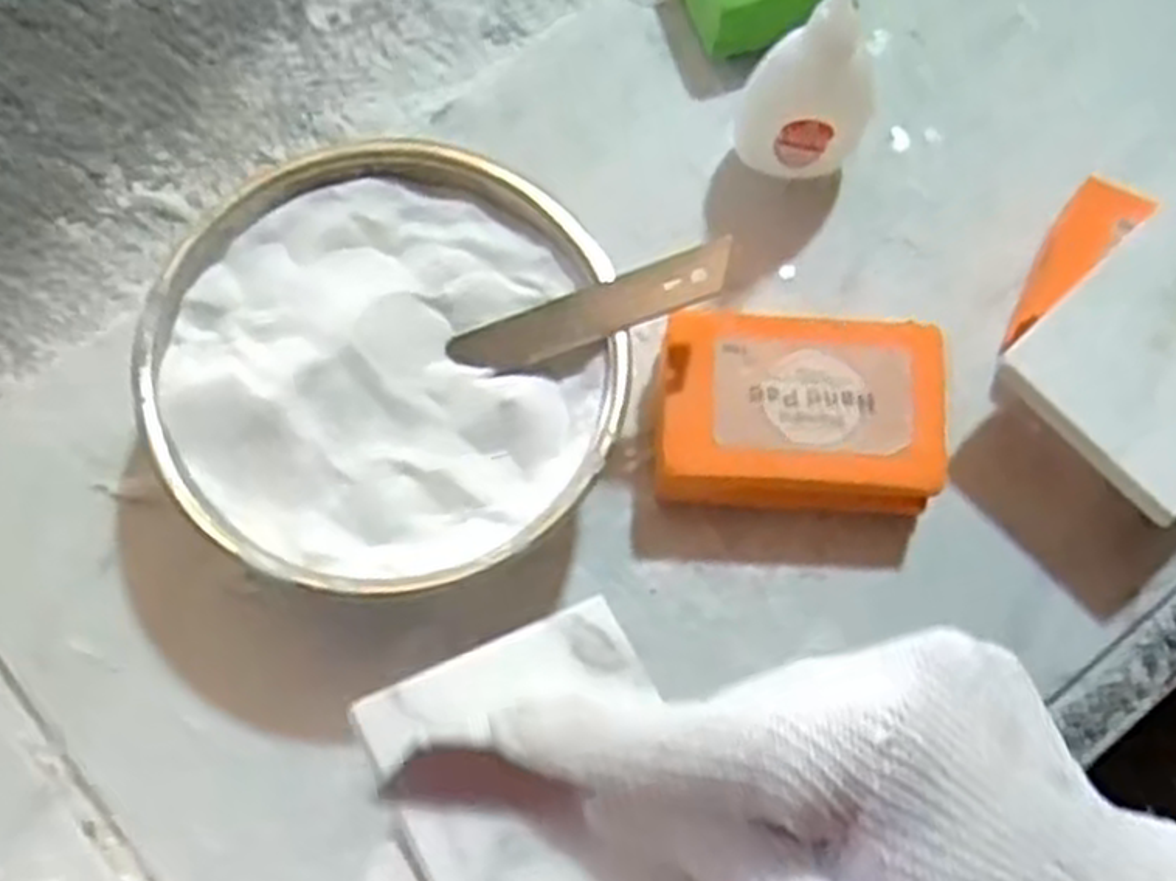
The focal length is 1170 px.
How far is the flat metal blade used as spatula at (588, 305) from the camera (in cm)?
37.2
